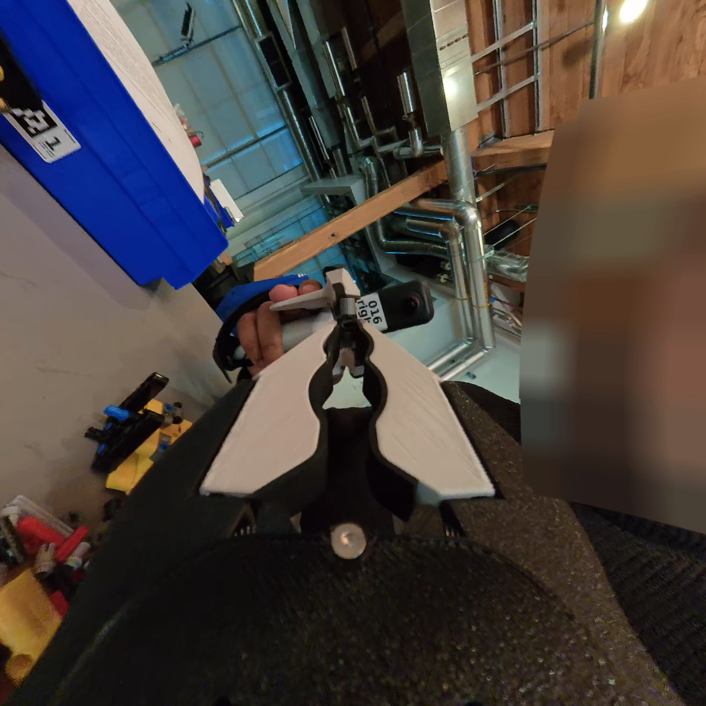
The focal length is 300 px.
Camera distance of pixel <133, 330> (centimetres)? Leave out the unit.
25.0
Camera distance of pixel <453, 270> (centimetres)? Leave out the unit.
300.8
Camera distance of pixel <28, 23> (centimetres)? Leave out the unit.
20.0
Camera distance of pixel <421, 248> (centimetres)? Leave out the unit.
367.0
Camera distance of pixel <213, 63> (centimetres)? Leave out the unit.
493.4
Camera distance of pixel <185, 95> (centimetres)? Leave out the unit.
496.7
